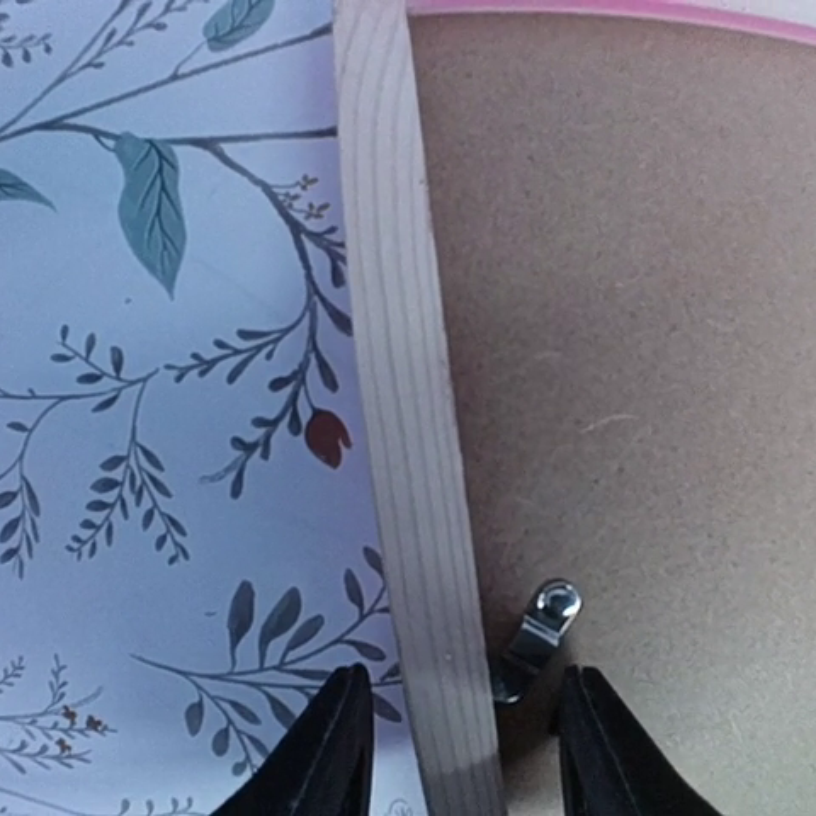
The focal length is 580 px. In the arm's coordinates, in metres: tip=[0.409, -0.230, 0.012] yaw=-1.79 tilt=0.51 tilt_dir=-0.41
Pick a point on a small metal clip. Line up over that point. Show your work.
Small metal clip: at (555, 607)
Spot straight below the gripper: (461, 674)
Gap right in the image ≈ 0.018 m
Gap up in the image ≈ 0.012 m
Image right, in the arm's axes = (cos(yaw), sin(yaw)) = (cos(-1.79), sin(-1.79)) = (-0.217, -0.976)
Image up, in the arm's axes = (-sin(yaw), cos(yaw)) = (0.976, -0.217)
Move = gap right × image right + gap up × image up = 0.018 × (-0.217, -0.976) + 0.012 × (0.976, -0.217) = (0.008, -0.020) m
Target = tip + move = (0.409, -0.230) + (0.008, -0.020) = (0.417, -0.250) m
Distance to move = √(0.008² + (-0.020)²) = 0.022 m
Lined up before moving (within 0.02 m)? 0.022 ≥ 0.02, so no
